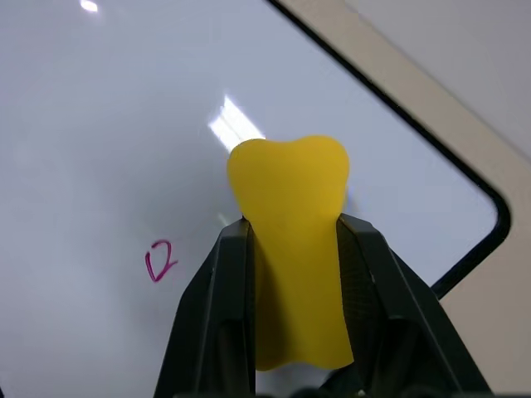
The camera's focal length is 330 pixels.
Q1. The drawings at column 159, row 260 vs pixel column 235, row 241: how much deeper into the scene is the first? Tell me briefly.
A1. 5.8 centimeters farther.

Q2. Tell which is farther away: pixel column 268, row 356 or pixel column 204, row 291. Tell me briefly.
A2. Pixel column 268, row 356.

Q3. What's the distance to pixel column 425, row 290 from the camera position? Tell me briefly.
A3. It's roughly 6.6 centimeters from the lens.

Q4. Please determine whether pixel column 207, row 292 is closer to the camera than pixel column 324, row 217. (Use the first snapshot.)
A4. Yes.

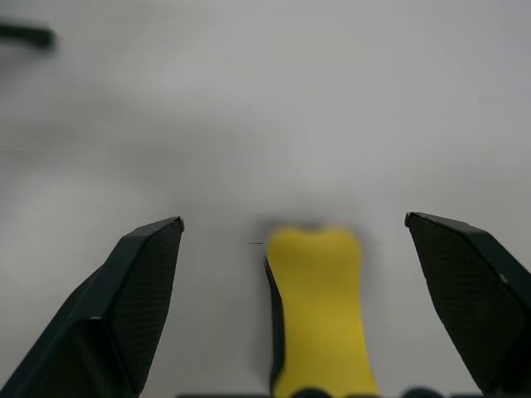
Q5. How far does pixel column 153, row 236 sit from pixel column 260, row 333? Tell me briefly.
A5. Around 7.4 centimeters.

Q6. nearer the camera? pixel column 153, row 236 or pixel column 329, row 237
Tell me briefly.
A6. Pixel column 153, row 236 is in front.

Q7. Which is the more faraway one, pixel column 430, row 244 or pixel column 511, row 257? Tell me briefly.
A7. That's pixel column 430, row 244.

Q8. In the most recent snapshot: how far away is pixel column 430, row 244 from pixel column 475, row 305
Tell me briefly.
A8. About 2.2 centimeters apart.

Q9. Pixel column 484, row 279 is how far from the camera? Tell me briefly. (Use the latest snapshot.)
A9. Estimated at 6.8 centimeters.

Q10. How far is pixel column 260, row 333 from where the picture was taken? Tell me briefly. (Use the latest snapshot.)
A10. About 13.0 centimeters from the camera.

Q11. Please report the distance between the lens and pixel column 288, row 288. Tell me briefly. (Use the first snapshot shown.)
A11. 9.1 centimeters.

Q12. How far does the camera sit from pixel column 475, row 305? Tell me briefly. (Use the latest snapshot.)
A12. Around 7.1 centimeters.

